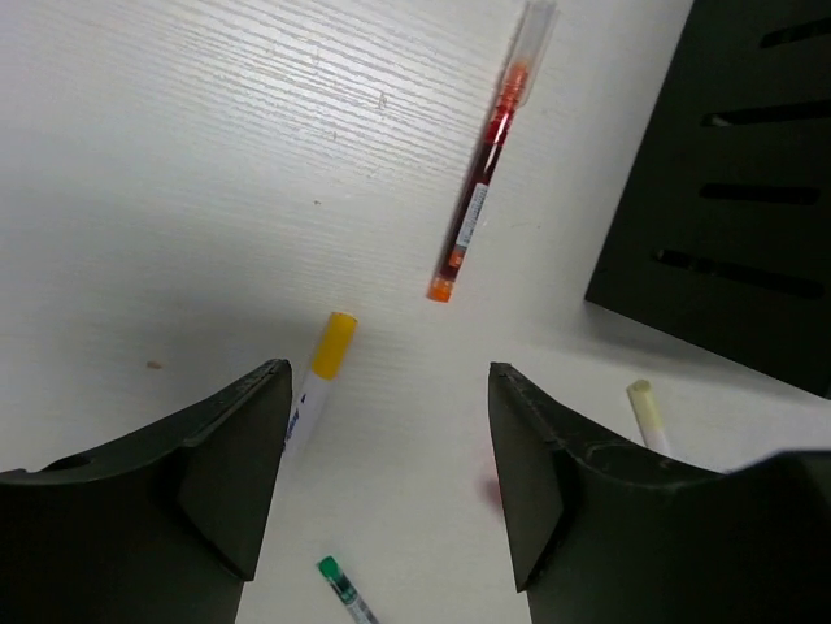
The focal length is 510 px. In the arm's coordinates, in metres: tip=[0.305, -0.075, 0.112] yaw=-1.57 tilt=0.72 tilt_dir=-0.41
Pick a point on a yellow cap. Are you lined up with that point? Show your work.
Yellow cap: at (333, 347)
Where the gripper would land if lowered vertically: (327, 306)
Error right in the picture ~ 0.001 m
Error up in the picture ~ -0.019 m
Picture right, in the arm's axes = (cos(yaw), sin(yaw)) = (cos(-1.57), sin(-1.57)) = (0.001, -1.000)
Picture up, in the arm's axes = (-sin(yaw), cos(yaw)) = (1.000, 0.001)
Move = error right * picture right + error up * picture up = 0.001 * (0.001, -1.000) + (-0.019) * (1.000, 0.001) = (-0.019, -0.001) m
Target = tip + move = (0.305, -0.075) + (-0.019, -0.001) = (0.286, -0.076) m
Distance to move = sqrt((-0.019)**2 + (-0.001)**2) = 0.019 m
Lined up (within 0.02 m)? 0.019 < 0.02, so yes
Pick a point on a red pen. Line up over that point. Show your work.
Red pen: at (533, 38)
Where the gripper would land if lowered vertically: (327, 306)
Error right in the picture ~ 0.097 m
Error up in the picture ~ 0.122 m
Picture right, in the arm's axes = (cos(yaw), sin(yaw)) = (cos(-1.57), sin(-1.57)) = (0.001, -1.000)
Picture up, in the arm's axes = (-sin(yaw), cos(yaw)) = (1.000, 0.001)
Move = error right * picture right + error up * picture up = 0.097 * (0.001, -1.000) + 0.122 * (1.000, 0.001) = (0.122, -0.097) m
Target = tip + move = (0.305, -0.075) + (0.122, -0.097) = (0.427, -0.172) m
Distance to move = sqrt(0.122**2 + (-0.097)**2) = 0.156 m
Lined up to begin with (within 0.02 m)? 0.156 >= 0.02, so no
